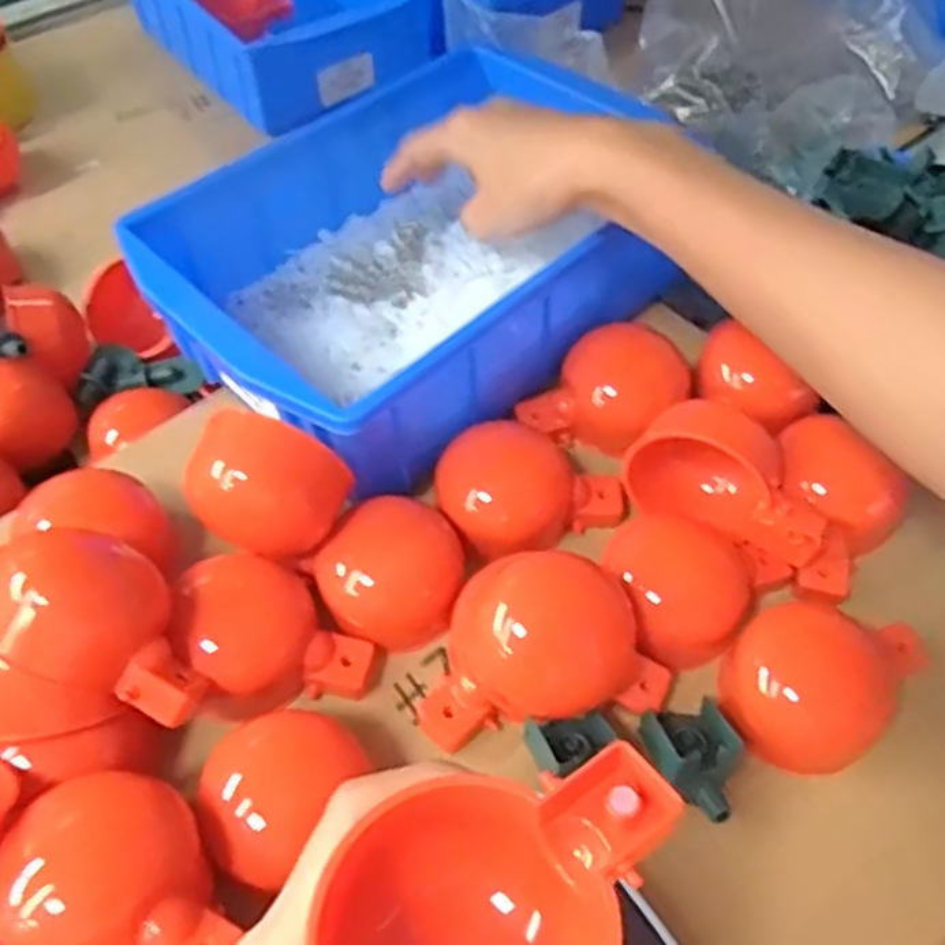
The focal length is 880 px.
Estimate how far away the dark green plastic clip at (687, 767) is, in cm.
32.9
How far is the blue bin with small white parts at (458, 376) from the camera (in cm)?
43.7
